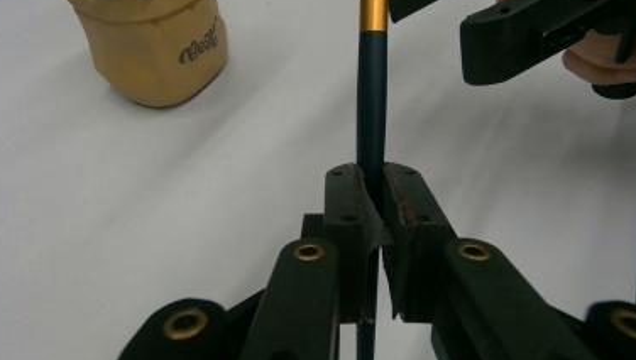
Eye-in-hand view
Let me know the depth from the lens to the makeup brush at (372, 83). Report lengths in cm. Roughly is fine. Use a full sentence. The camera is separated from the makeup brush at (372, 83) by 9 cm.
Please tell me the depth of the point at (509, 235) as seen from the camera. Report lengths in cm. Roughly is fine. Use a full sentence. The range from the camera to the point at (509, 235) is 20 cm.
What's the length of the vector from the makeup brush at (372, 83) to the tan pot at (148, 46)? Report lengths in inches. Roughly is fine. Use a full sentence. In the real scene, the makeup brush at (372, 83) and the tan pot at (148, 46) are separated by 7 in, point to point.
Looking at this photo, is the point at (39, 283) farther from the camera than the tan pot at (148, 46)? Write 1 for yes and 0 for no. 0
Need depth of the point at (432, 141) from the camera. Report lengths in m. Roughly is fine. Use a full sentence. Relative to the camera, the point at (432, 141) sits at a depth of 0.23 m.
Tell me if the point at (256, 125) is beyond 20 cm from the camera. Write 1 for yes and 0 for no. 1
